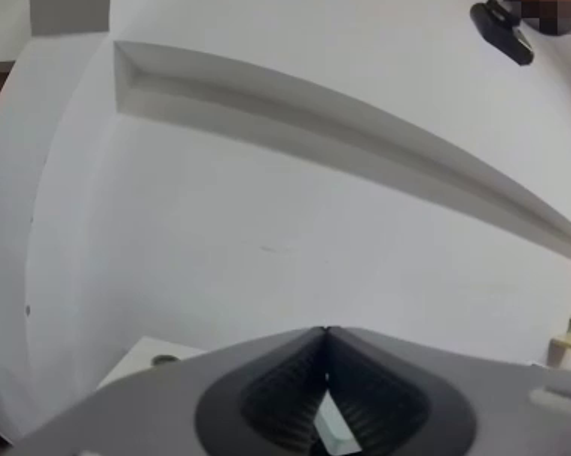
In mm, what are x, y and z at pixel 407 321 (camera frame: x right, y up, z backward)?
(432, -348, -717)

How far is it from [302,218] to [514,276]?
116.4 cm

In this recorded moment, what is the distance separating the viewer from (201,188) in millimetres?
639

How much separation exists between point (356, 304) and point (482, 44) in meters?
1.263

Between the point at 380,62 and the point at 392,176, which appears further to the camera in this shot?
the point at 392,176

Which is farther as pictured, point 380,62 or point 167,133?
point 167,133

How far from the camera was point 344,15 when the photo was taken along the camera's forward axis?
1.707 ft

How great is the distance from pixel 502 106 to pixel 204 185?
1.173 meters

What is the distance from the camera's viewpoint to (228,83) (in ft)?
1.994

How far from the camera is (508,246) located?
799 mm

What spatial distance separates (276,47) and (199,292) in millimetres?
695

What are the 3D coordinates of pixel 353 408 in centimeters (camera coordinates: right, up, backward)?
(2.7, -8.1, -8.3)

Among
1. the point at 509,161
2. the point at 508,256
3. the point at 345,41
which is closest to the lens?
the point at 345,41

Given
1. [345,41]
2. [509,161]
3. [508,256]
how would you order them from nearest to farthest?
[345,41] → [509,161] → [508,256]

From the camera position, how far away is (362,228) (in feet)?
2.281

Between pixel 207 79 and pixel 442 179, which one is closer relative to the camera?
pixel 207 79

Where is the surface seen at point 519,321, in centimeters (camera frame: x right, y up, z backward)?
(127.3, -55.4, -81.7)

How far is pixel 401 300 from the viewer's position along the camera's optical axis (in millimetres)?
713

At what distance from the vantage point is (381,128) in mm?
627

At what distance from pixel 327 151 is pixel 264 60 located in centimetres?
32.1

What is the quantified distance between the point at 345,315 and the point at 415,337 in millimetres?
321

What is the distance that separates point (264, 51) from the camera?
0.495 meters

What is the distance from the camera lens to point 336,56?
0.516 m
